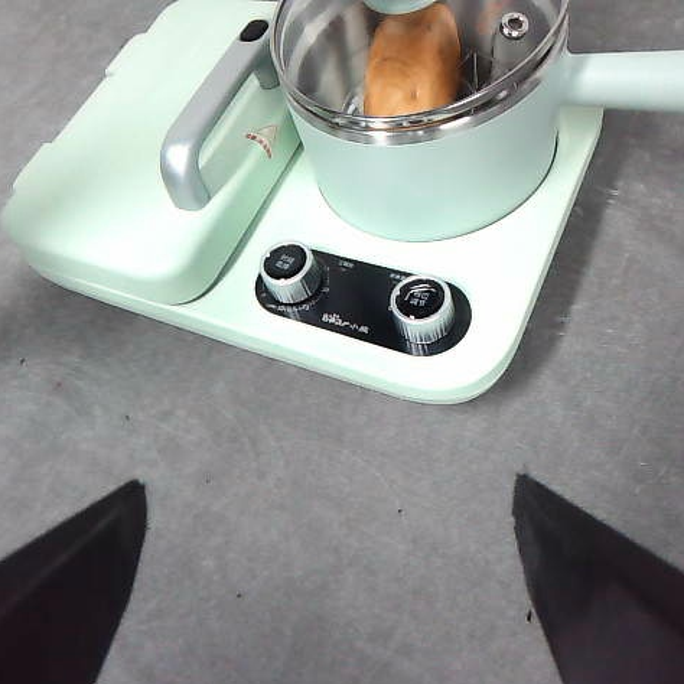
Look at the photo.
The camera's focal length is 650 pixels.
Input: alignment move for the orange-brown potato at column 414, row 54? Use a full sentence.
Output: Pointing the fingers straight at the orange-brown potato at column 414, row 54 calls for a shift of 45 mm to the right and 90 mm up.
Input: How far must I translate sideways so my jaws align with the lid at column 322, row 36? Use a full sentence.
Output: The arm's lateral step to align the jaws with the lid at column 322, row 36 is 4 mm to the left.
Input: What advance is still needed to bring the fingertips level with the lid at column 322, row 36? Use a full sentence.
Output: Counting only the direction the gripper points, the lid at column 322, row 36 is ahead of the jaw tips by 310 mm.
Input: Along the line the hand is pointing, how far ahead of the fingertips does the orange-brown potato at column 414, row 54 lie? Use a full sentence.
Output: Along the tool axis, the orange-brown potato at column 414, row 54 sits beyond the tool tip by 275 mm.
Input: As viewed from the wrist camera, by how much is the lid at column 322, row 36 above or below the gripper's line? Use a full sentence.
Output: The end-effector-frame vertical offset from the gripper line to the lid at column 322, row 36 comes out to 101 mm up.
